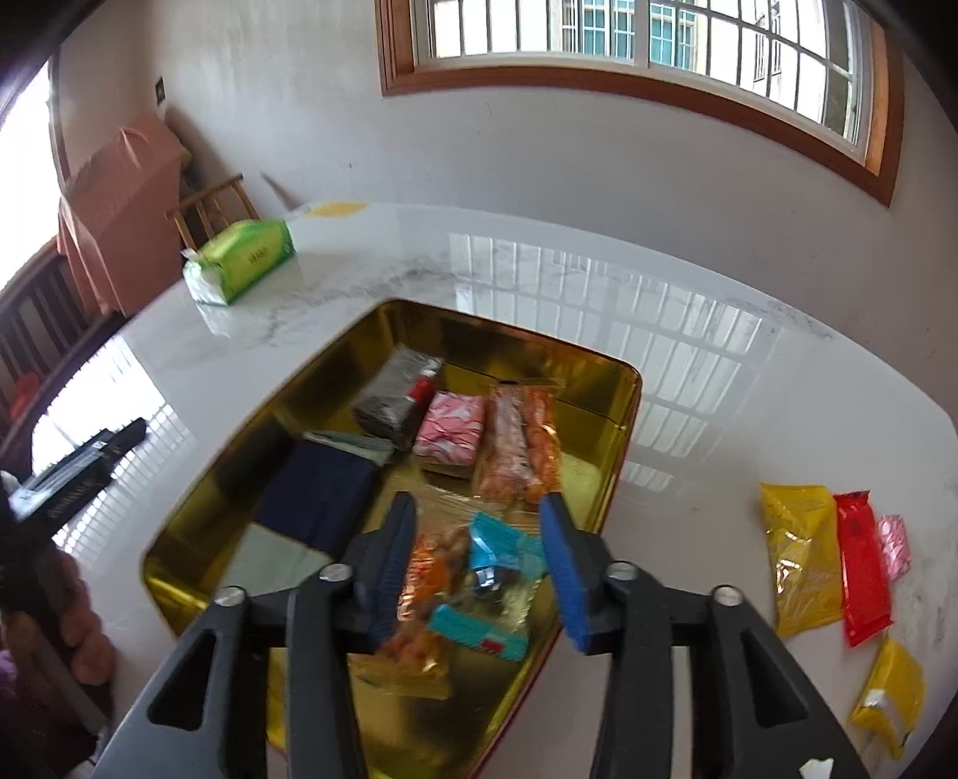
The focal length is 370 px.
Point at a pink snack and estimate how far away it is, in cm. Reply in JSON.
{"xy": [450, 431], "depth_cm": 19.2}
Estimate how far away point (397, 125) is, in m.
0.90
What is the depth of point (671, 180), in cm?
71.4
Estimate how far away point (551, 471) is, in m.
0.18
